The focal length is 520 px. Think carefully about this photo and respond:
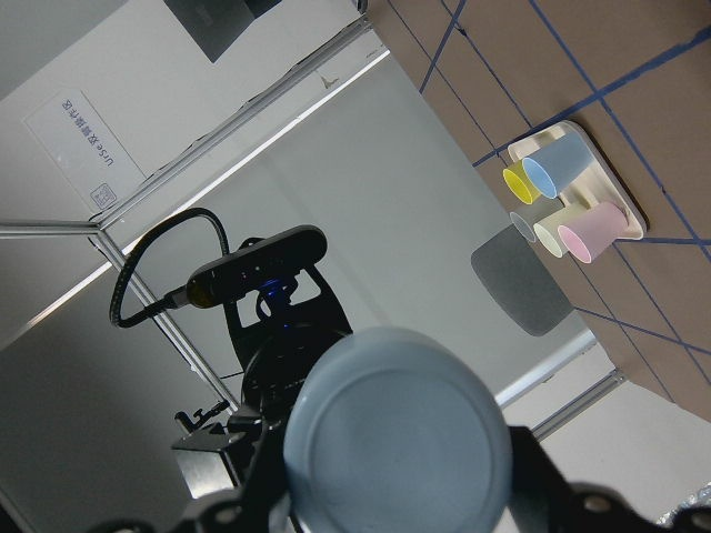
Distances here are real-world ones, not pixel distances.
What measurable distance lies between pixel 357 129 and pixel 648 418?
197.4 centimetres

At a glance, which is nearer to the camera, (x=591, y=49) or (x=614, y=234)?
(x=591, y=49)

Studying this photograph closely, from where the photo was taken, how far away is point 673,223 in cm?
70.9

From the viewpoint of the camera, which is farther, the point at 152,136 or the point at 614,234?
the point at 152,136

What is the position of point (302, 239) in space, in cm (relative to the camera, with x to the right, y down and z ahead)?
(-3.2, -1.6, 30.0)

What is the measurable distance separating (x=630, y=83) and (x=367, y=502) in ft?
2.029

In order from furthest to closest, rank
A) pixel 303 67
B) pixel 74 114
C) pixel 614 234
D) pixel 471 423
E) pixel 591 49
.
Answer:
pixel 74 114 → pixel 303 67 → pixel 614 234 → pixel 591 49 → pixel 471 423

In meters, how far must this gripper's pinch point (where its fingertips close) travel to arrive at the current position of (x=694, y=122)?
0.559

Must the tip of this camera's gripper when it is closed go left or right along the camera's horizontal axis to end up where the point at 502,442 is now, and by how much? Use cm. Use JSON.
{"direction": "right", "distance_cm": 2.6}

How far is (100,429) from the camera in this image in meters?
2.583

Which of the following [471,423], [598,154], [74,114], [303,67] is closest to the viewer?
[471,423]

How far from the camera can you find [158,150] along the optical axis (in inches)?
98.29

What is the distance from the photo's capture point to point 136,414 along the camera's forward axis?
257.9 cm

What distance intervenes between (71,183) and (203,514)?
9.104ft

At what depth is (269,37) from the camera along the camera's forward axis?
246.1 cm

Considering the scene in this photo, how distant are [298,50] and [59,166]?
1275 mm

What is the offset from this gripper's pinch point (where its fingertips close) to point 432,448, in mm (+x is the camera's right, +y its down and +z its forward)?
(8, -10, -24)

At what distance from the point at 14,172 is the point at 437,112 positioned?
2.172 metres

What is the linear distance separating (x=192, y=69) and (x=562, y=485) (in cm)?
267.6

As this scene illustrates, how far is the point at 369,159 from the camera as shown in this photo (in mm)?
2501

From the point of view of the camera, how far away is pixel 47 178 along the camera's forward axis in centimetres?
248.0

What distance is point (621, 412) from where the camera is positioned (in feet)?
8.122

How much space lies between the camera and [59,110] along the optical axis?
8.035ft

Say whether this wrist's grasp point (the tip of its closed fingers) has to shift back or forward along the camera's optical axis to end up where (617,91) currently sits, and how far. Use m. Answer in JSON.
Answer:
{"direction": "forward", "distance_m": 0.469}

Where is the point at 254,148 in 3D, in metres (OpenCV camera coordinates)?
(-0.496, -0.571, 2.490)

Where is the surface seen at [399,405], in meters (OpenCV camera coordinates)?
(0.011, 0.037, 0.138)
